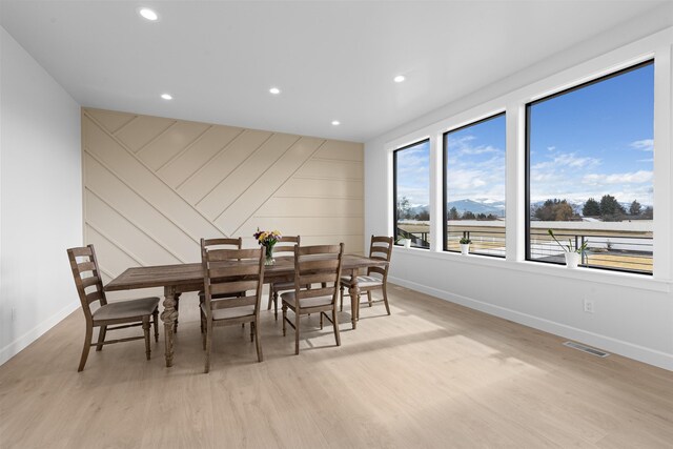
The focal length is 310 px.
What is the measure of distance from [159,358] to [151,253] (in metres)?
2.63

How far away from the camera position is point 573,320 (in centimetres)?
296

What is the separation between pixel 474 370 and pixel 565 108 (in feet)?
9.41

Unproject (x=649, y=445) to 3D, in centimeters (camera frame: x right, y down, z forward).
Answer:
(163, 115, 160)

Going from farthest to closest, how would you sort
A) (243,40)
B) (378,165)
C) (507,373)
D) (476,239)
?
1. (378,165)
2. (476,239)
3. (243,40)
4. (507,373)

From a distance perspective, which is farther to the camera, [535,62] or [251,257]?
[535,62]

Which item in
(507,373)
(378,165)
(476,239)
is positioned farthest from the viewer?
(378,165)

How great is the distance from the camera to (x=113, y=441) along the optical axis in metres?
1.66

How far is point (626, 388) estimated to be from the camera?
213cm

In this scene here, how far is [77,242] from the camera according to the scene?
4.20m

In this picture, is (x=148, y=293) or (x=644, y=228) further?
(x=148, y=293)

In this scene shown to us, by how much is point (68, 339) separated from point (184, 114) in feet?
10.8

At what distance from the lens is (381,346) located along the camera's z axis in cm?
288

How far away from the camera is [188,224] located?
198 inches

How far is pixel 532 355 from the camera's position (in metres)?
2.64

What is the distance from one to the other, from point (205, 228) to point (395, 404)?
4.20 m

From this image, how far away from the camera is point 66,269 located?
12.5 feet

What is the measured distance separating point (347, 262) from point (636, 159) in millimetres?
2851

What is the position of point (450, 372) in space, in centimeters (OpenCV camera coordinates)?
(88, 115, 238)

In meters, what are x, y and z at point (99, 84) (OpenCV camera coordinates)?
(-2.85, -1.68, 3.70)

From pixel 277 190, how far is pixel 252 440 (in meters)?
4.40

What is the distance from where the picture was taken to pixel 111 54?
9.98ft

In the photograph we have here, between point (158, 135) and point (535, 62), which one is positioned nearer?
point (535, 62)
